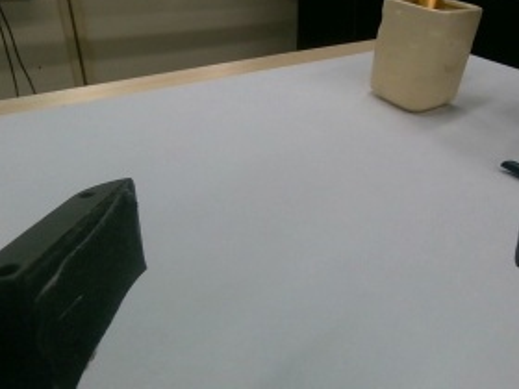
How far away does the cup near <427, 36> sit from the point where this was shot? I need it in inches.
Approximately 15.4 in
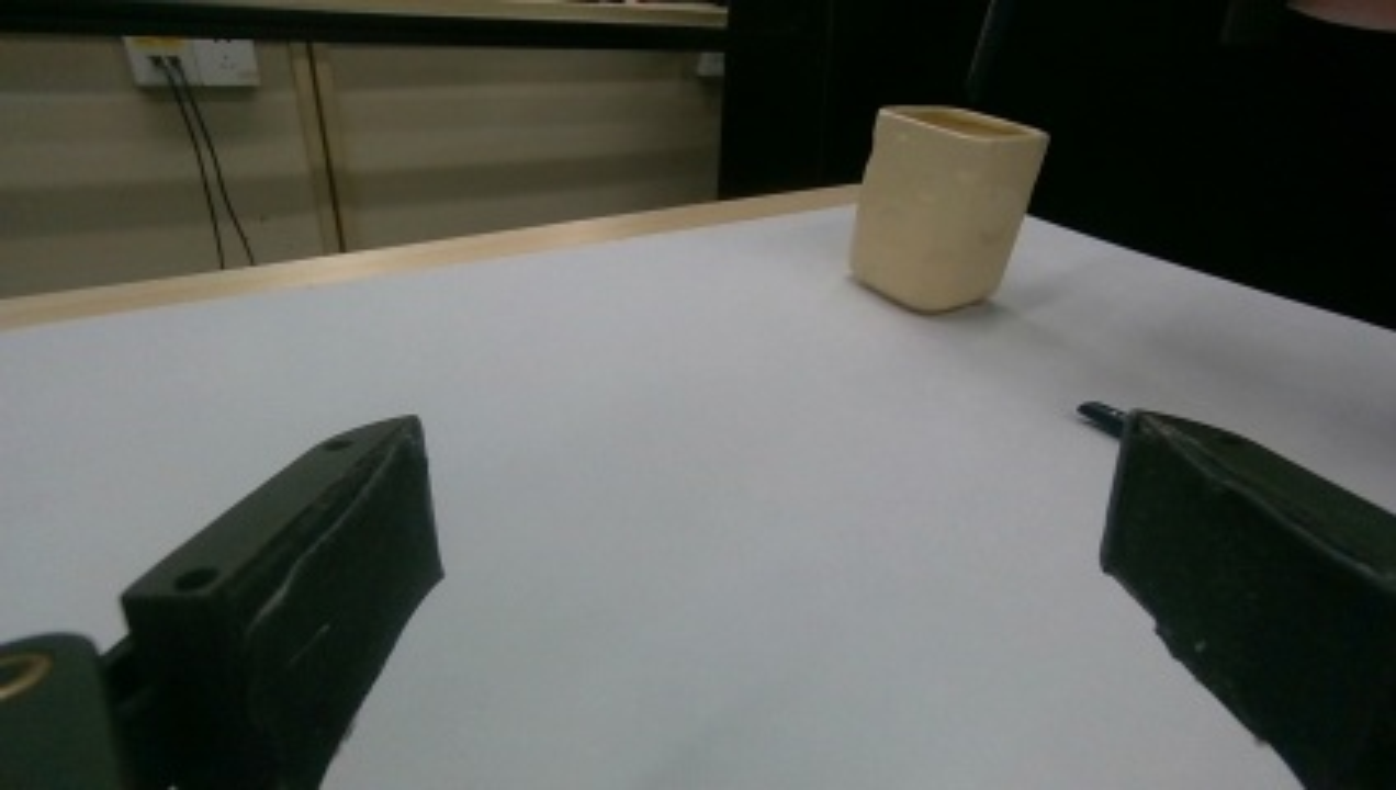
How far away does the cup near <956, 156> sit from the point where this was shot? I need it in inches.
Approximately 15.4 in
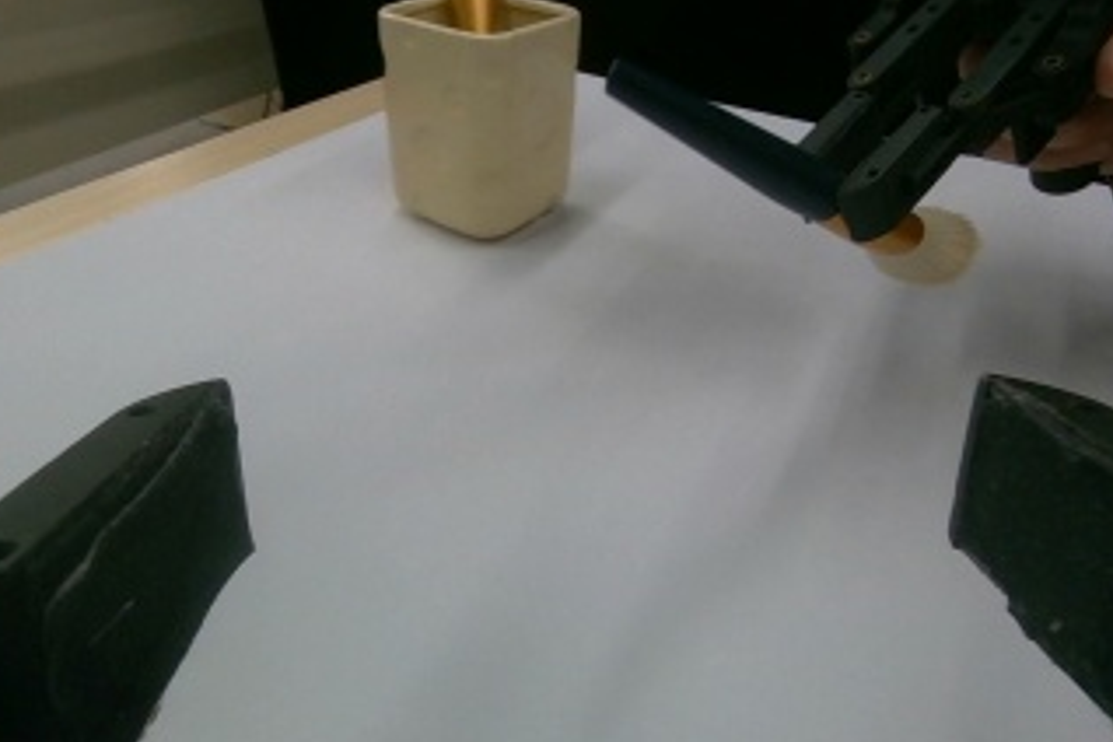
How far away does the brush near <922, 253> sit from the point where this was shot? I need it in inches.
Approximately 10.2 in
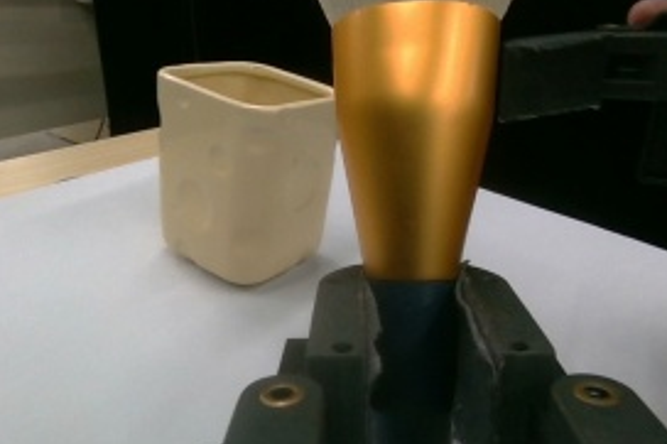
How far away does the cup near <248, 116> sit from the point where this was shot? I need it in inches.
Approximately 10.0 in
